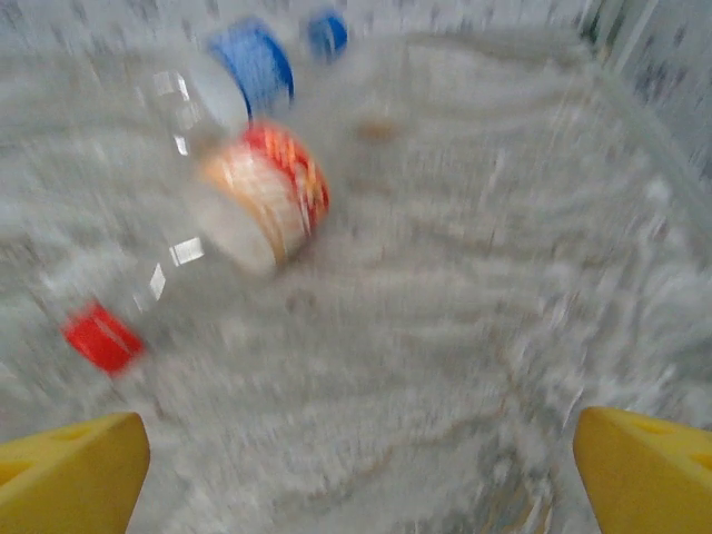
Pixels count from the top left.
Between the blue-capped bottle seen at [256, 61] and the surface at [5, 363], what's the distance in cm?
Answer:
21
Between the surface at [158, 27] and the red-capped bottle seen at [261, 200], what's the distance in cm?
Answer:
31
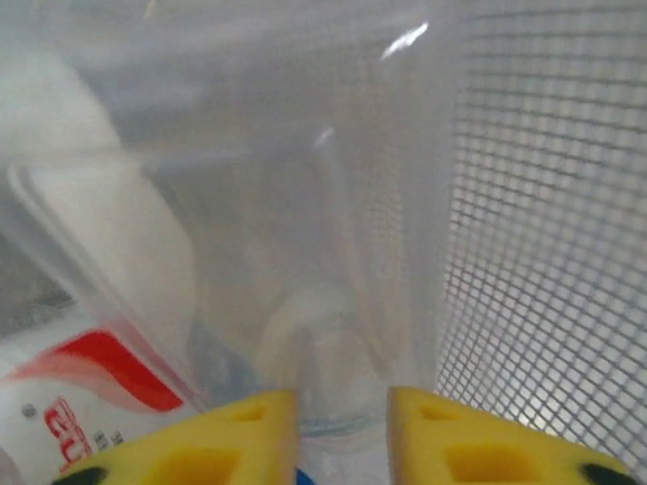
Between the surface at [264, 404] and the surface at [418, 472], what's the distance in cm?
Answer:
3
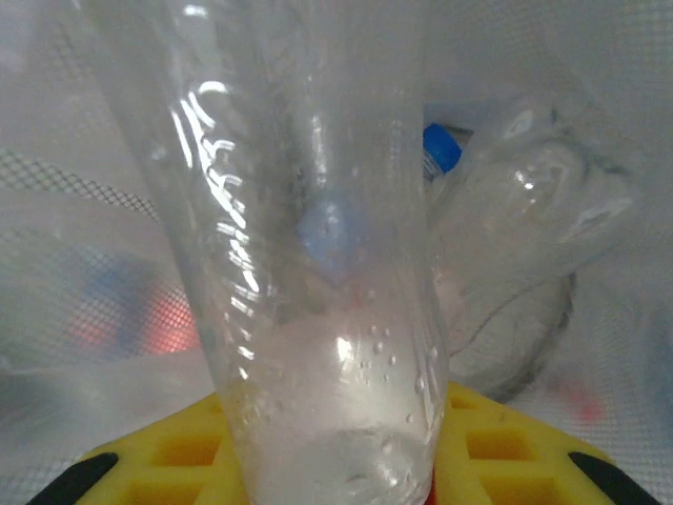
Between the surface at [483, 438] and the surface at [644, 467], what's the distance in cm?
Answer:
30
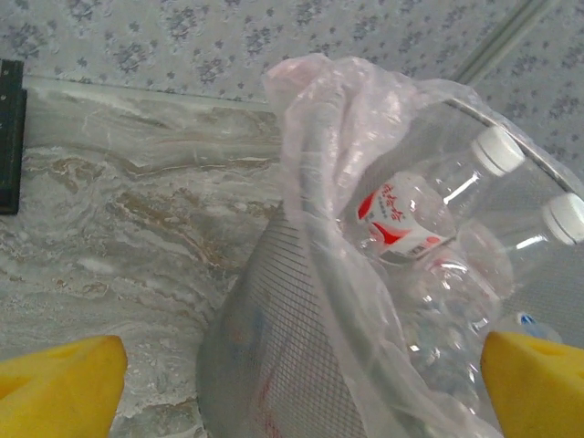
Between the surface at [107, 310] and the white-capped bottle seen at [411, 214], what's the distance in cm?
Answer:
29
